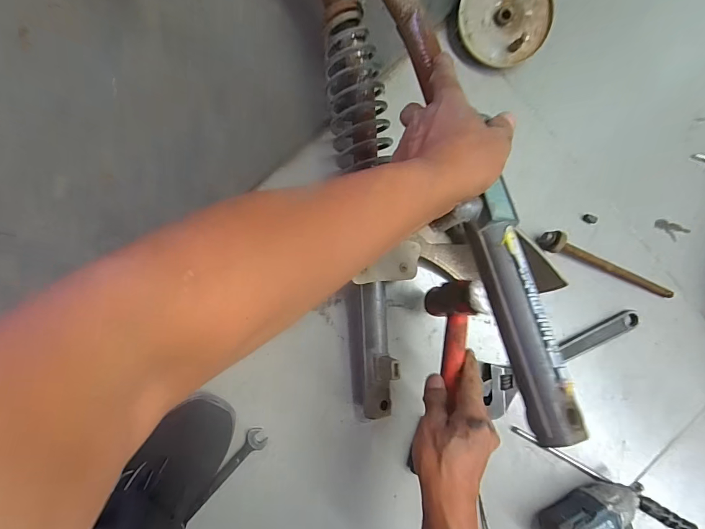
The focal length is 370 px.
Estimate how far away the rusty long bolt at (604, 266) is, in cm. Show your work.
Edges: (536, 237), (673, 292)
Actual size ≈ 21.9 cm
Size in the image = √((673 - 536)² + (292 - 237)²) = 148 px
Distance from the camera = focal length × actual size / size in the image = 370 × 21.9 / 148 = 54.7 cm
